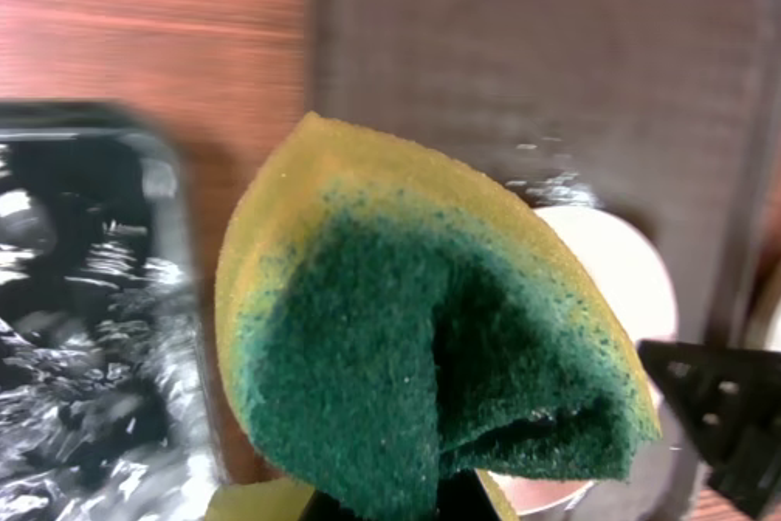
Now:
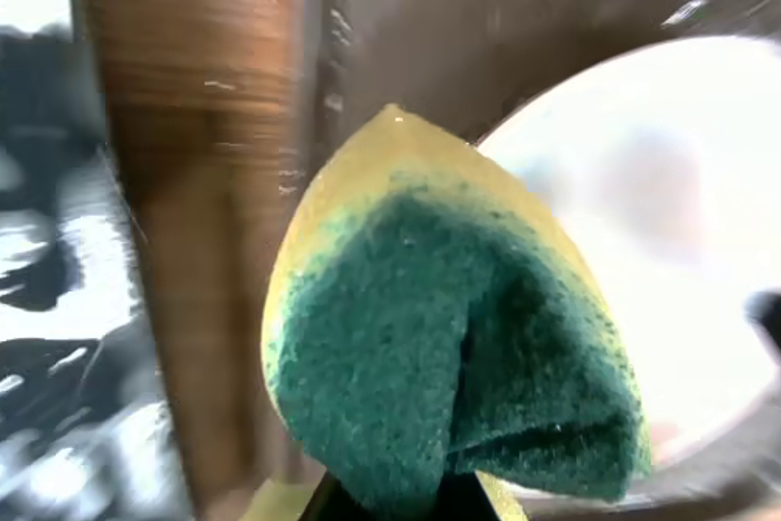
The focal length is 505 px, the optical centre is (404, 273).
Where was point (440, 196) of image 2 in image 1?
moved
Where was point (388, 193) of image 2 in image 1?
moved
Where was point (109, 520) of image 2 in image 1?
out of view
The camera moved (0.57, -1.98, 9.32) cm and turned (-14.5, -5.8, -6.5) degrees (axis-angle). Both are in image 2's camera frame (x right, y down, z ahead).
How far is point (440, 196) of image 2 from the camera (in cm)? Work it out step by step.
Same point in image 1: it moved, so can't triangulate
Depth by eye ~ 6.3 cm
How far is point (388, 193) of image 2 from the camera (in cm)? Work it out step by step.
Same point in image 1: it moved, so can't triangulate
Depth by eye ~ 6.3 cm
